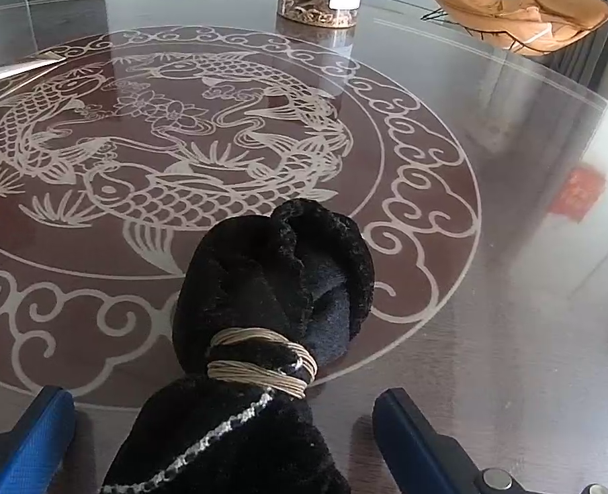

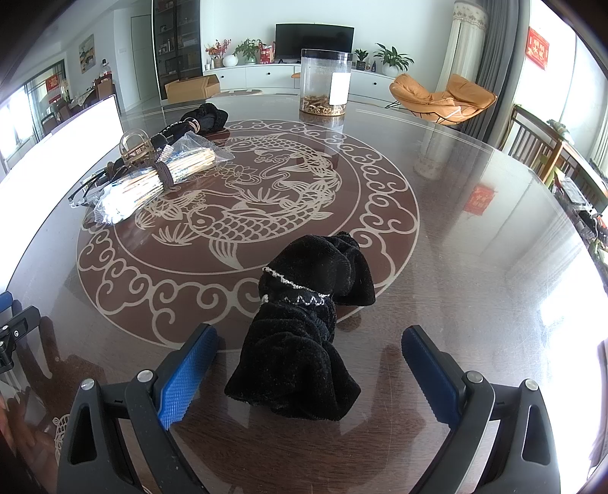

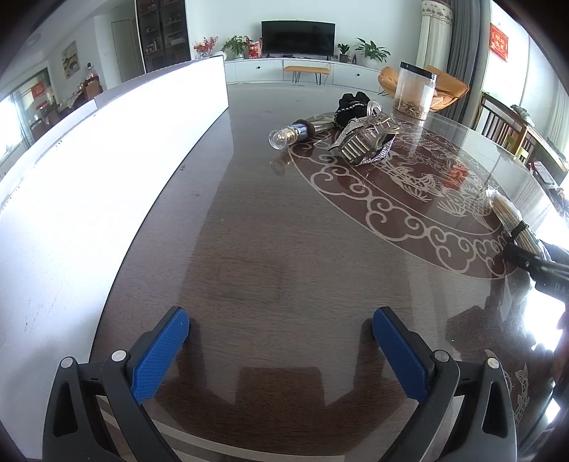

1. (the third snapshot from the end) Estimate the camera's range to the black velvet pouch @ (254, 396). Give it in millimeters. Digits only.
81
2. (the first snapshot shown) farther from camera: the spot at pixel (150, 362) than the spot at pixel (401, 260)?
nope
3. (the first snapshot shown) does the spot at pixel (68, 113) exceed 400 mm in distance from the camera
nope
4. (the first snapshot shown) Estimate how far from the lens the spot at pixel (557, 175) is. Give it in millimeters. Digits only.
255
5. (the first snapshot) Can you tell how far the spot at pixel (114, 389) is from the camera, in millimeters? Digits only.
114
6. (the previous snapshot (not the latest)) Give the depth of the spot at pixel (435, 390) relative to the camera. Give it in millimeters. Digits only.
69
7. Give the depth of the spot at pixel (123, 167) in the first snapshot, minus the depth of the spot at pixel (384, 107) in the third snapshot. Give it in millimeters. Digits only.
-175
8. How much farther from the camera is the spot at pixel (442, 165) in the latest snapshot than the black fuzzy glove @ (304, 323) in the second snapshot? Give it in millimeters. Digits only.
137
